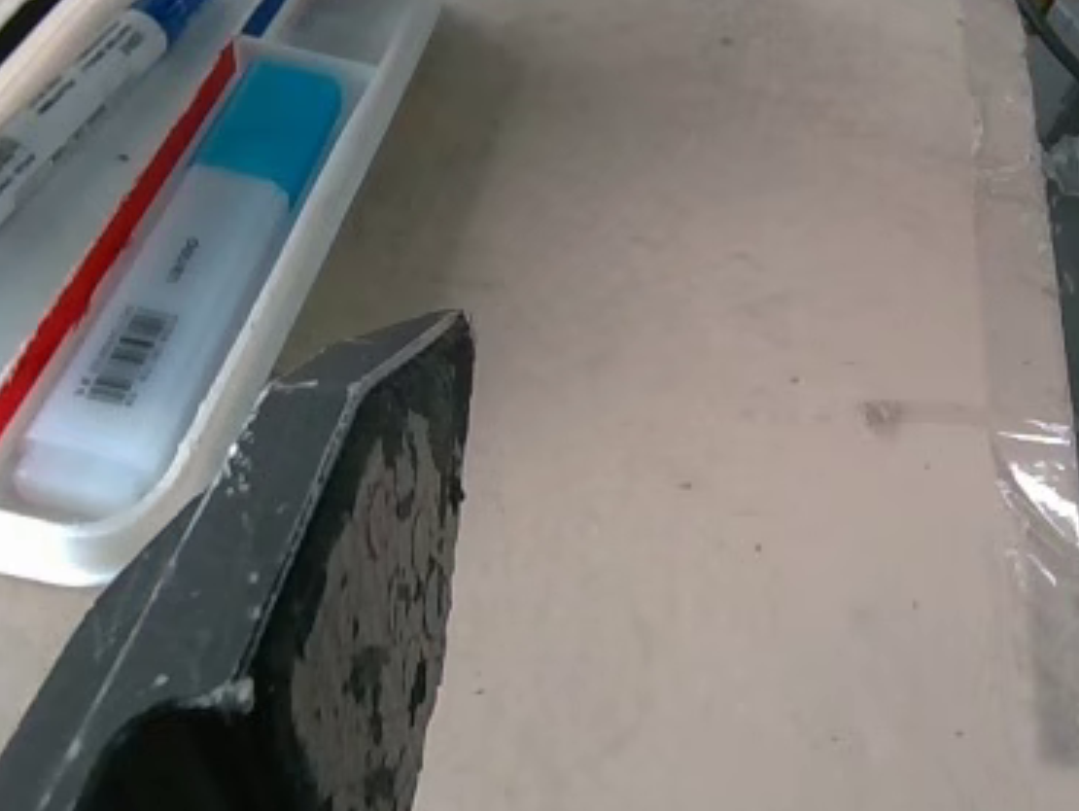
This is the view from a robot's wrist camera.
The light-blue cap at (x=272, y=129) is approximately 0.026 m in width.
